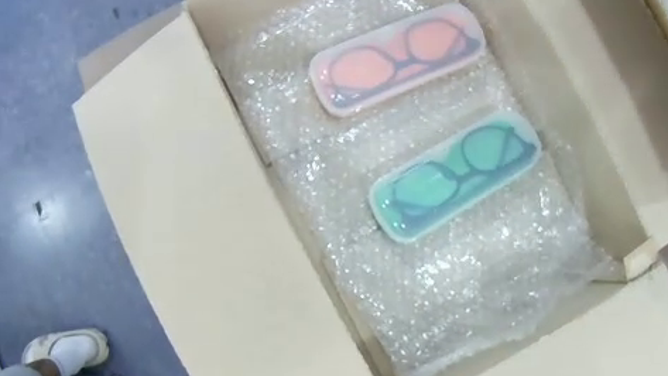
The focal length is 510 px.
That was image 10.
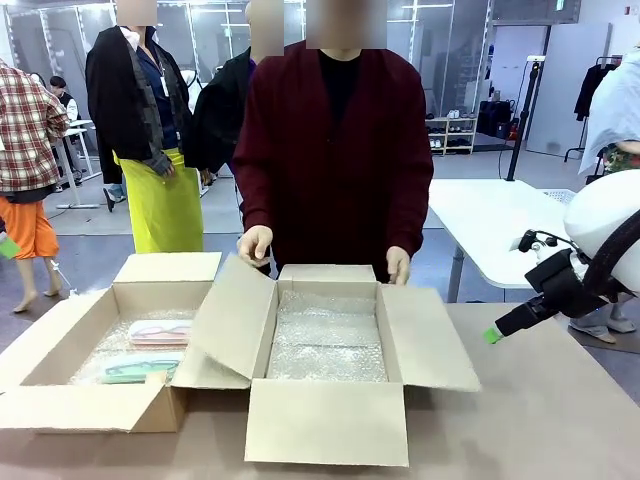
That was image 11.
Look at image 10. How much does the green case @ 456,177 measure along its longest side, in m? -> around 0.160 m
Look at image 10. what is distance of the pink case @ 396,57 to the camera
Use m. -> around 0.434 m
